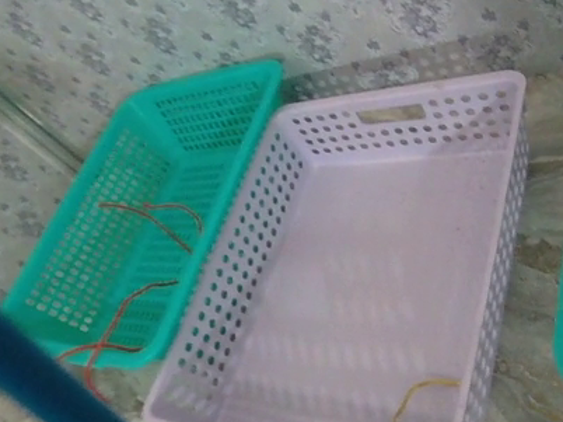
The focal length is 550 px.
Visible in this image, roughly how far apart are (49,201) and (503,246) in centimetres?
71.4

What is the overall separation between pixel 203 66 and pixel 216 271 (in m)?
0.282

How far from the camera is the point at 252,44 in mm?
614

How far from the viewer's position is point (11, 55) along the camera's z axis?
29.54 inches

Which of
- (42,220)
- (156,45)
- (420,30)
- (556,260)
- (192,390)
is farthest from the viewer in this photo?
(42,220)

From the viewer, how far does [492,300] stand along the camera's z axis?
367 millimetres

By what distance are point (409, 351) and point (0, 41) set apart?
0.641 meters

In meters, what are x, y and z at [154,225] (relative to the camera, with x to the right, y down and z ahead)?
(-0.162, 0.019, 0.715)

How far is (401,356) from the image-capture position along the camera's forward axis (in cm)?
43.0

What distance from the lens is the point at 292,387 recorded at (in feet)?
1.532

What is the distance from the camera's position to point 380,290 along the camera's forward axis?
1.569 ft

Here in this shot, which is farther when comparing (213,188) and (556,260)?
(213,188)

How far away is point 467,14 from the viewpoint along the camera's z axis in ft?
1.665

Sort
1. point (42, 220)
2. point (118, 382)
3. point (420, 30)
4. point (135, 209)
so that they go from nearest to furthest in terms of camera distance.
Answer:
point (420, 30) → point (118, 382) → point (135, 209) → point (42, 220)

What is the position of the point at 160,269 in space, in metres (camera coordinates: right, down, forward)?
(-0.144, 0.071, 0.658)

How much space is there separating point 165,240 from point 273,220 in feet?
0.573

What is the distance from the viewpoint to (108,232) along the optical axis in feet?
2.282

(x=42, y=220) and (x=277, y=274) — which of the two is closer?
(x=277, y=274)

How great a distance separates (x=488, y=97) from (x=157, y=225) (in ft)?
1.406

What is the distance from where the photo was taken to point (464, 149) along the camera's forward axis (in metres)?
0.508

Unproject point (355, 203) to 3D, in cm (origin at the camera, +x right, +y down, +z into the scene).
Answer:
(7.5, -0.6, 55.5)

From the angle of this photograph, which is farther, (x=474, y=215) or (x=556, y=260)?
(x=474, y=215)

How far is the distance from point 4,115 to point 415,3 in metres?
0.606
